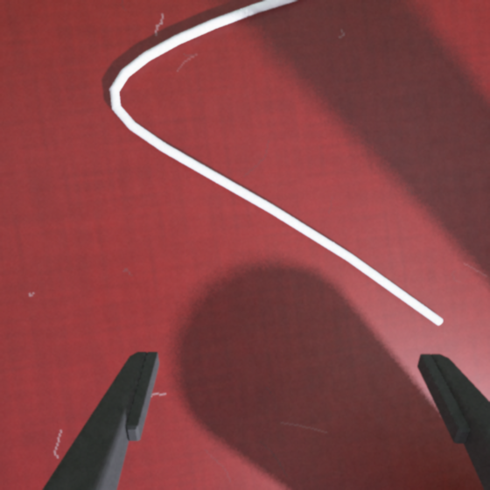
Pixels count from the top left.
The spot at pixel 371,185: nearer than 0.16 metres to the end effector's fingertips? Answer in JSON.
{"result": true}
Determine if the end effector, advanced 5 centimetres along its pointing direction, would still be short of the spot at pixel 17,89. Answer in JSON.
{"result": true}
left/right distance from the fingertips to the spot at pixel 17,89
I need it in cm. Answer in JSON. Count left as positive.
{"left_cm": 10.2}
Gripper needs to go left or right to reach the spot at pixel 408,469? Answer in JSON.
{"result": "right"}
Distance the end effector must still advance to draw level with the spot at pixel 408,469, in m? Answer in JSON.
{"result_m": 0.049}
